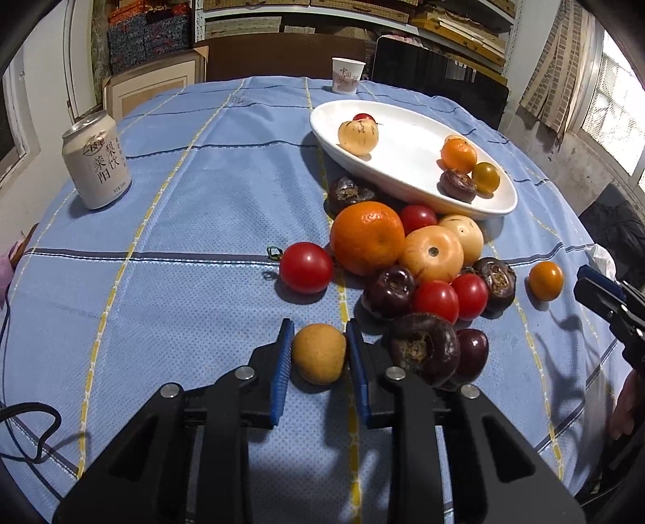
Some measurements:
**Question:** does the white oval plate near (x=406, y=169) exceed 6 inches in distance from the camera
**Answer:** yes

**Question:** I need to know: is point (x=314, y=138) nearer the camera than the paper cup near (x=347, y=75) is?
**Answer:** yes

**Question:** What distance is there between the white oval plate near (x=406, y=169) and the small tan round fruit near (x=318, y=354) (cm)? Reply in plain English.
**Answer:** Taking depth into account, the white oval plate near (x=406, y=169) and the small tan round fruit near (x=318, y=354) are 21.9 centimeters apart.

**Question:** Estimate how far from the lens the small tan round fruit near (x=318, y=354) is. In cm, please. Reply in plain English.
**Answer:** In camera coordinates, the small tan round fruit near (x=318, y=354) has a depth of 10.3 centimeters.

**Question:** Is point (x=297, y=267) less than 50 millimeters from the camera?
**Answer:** no

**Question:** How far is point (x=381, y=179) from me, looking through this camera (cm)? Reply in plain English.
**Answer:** The depth of point (x=381, y=179) is 17.4 centimeters.

